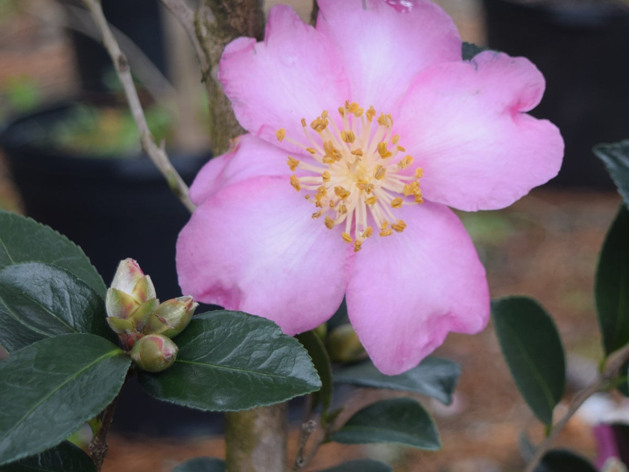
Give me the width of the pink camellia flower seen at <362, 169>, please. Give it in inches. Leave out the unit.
2.8
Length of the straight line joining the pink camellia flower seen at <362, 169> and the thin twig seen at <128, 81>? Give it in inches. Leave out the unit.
2.2
